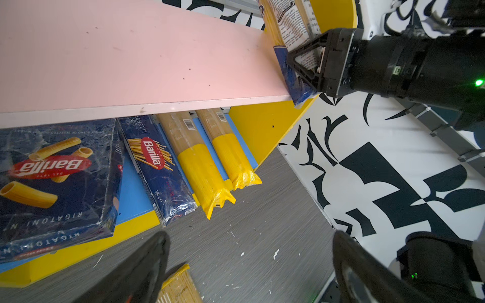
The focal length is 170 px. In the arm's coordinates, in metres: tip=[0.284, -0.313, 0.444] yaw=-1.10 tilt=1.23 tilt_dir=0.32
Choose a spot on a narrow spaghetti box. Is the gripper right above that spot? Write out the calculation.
Narrow spaghetti box: at (152, 155)
Going straight down, the gripper lands at: (174, 293)
Offset right in the picture ≈ -0.113 m
Offset up in the picture ≈ 0.197 m
Picture right, in the arm's axes = (cos(yaw), sin(yaw)) = (cos(-1.10), sin(-1.10)) = (0.454, -0.891)
Picture up, in the arm's axes = (-sin(yaw), cos(yaw)) = (0.891, 0.454)
Move = offset right × picture right + offset up × picture up = -0.113 × (0.454, -0.891) + 0.197 × (0.891, 0.454) = (0.124, 0.190) m
Goal = tip + move = (0.284, -0.313) + (0.124, 0.190) = (0.408, -0.123) m
Distance to move = √(0.124² + 0.190²) = 0.227 m
Lined up (within 0.02 m)? 0.227 ≥ 0.02, so no
